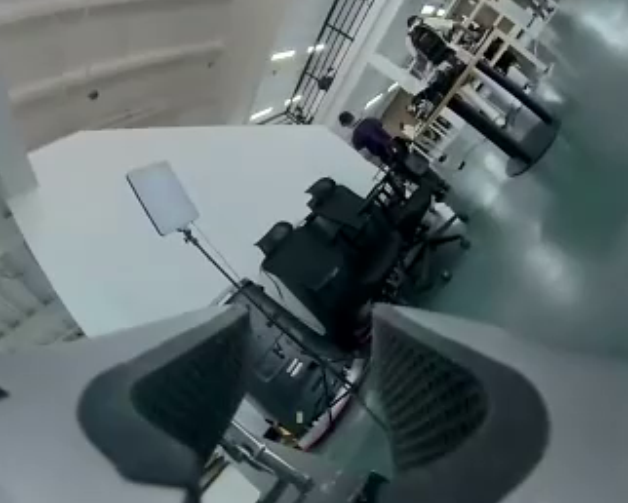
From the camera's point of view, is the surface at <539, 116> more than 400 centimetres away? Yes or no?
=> No.
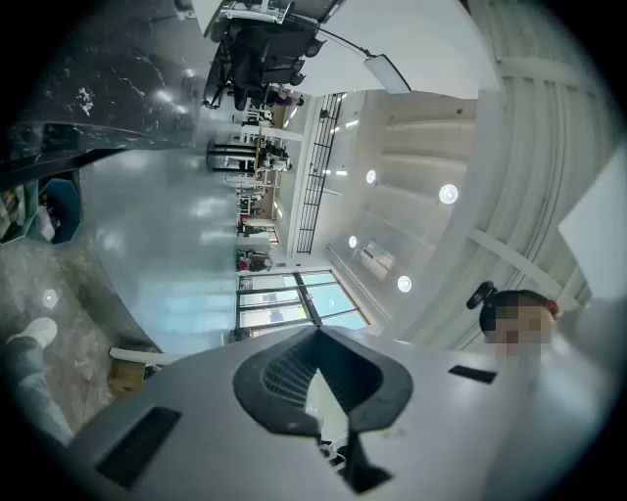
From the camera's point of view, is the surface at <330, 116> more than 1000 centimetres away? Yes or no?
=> No.
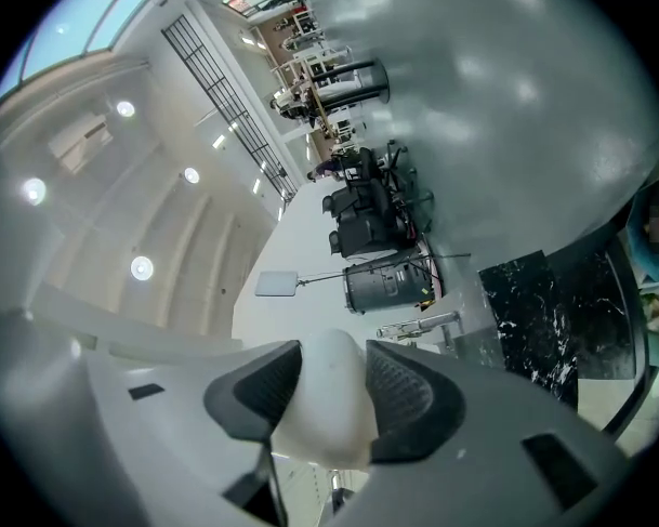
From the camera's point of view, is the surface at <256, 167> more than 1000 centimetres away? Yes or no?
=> No.
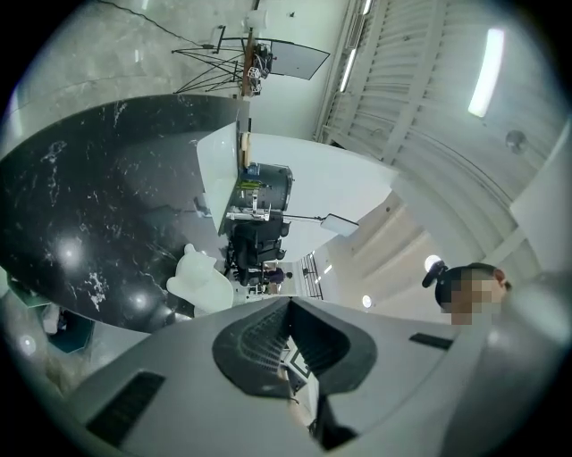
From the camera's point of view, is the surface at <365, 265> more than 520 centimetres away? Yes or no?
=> Yes.
